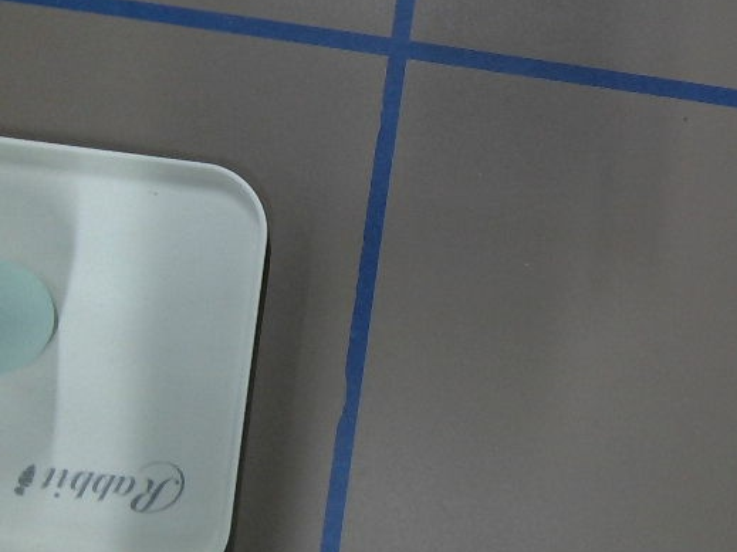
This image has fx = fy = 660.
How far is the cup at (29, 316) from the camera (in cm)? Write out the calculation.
Actual size ≈ 5.0 cm
Opposite edges: (29, 270), (29, 363)
Size in pixels = 363 − 270 = 93 px
Distance from the camera = focal length × actual size ÷ size in pixels = 660 × 5.0 ÷ 93 = 35.5 cm
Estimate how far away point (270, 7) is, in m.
0.359
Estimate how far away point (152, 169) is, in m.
0.350
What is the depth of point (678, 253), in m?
0.367
